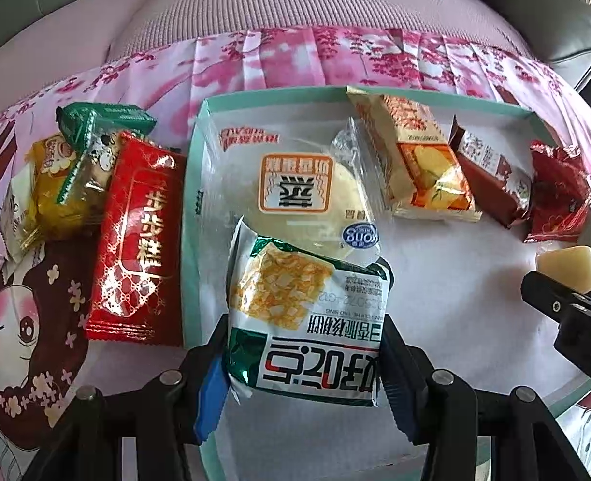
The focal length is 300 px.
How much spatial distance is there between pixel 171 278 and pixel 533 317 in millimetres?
223

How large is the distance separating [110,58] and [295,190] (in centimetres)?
41.0

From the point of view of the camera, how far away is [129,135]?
0.153 meters

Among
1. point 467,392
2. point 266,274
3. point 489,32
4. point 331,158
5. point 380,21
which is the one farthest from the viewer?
point 489,32

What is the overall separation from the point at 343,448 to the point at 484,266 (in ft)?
0.445

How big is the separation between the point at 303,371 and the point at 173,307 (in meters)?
0.077

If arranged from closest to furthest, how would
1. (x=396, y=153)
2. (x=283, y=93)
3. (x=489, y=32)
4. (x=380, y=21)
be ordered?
(x=396, y=153)
(x=283, y=93)
(x=380, y=21)
(x=489, y=32)

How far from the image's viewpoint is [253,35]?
26.9cm

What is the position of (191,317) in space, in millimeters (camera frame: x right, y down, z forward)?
(-46, 34, 122)

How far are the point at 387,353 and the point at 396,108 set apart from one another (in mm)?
139

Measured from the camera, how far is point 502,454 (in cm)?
4.9

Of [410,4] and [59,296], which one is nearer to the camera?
[59,296]

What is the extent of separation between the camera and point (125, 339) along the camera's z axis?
121mm

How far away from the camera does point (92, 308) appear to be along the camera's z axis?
0.370 feet

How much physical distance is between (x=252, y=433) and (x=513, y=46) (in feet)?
2.106

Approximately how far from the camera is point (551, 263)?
124mm

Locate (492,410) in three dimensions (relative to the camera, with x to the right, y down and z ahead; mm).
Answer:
(56, 48, 60)

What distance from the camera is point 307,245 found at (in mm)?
128

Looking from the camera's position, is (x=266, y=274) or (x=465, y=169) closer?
(x=266, y=274)

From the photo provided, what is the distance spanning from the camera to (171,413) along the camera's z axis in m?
0.063

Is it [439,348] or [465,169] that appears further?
[465,169]

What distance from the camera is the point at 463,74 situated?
0.822 ft

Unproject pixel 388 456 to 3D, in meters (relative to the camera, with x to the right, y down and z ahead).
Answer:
(0.047, 0.111, 0.118)
